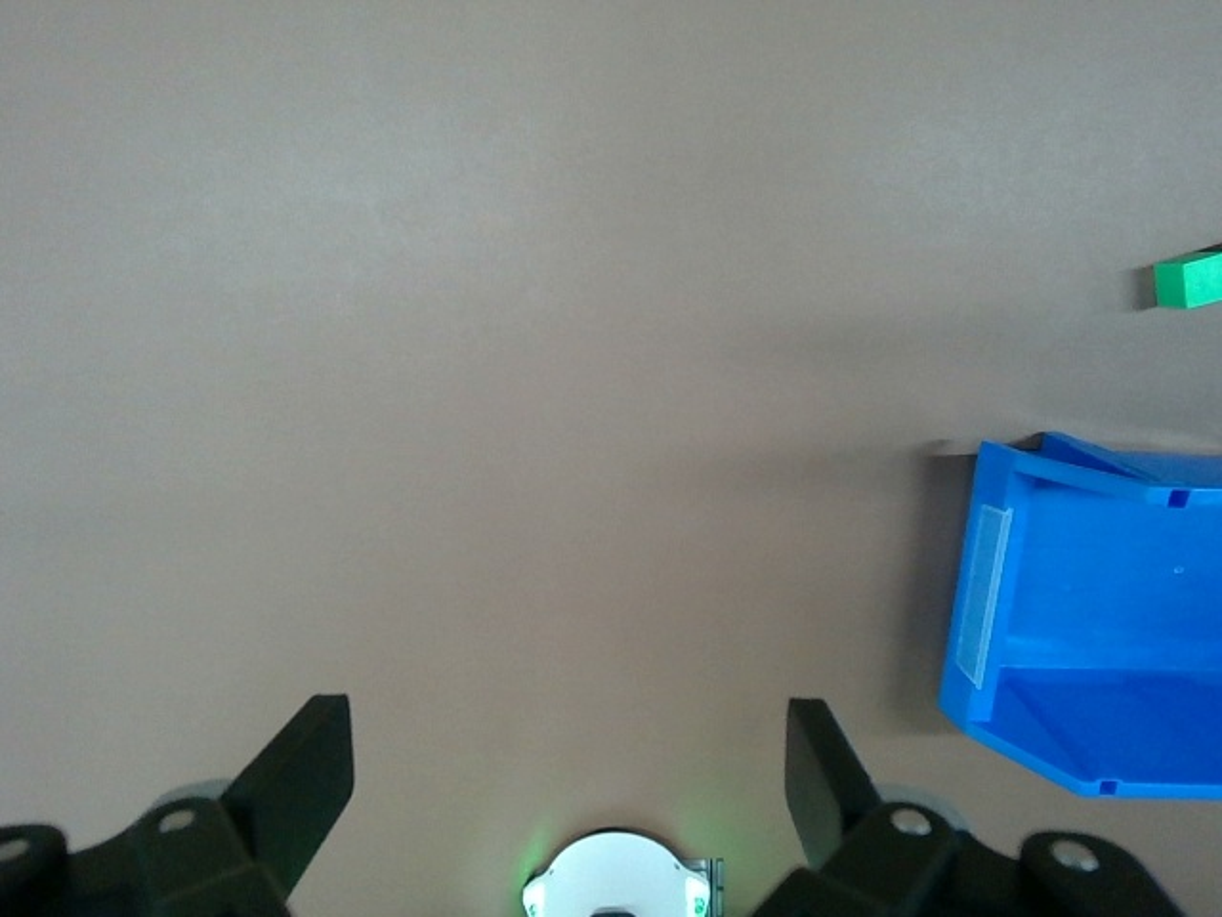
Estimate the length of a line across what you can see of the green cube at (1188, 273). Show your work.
Real size ≈ 4.0 cm
Edge pixels: (1188, 255), (1188, 308)
Apparent size = 308 - 255 = 53 px
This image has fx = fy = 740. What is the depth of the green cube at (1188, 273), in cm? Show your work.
Distance = focal length × real size / apparent size = 740 × 4.0 / 53 = 55.8 cm
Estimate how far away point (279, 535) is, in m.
0.65
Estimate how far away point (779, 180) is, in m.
0.57
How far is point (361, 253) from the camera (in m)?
0.59
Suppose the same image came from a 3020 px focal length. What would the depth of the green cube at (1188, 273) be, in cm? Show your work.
Distance = focal length × real size / apparent size = 3020 × 4.0 / 53 = 227.9 cm
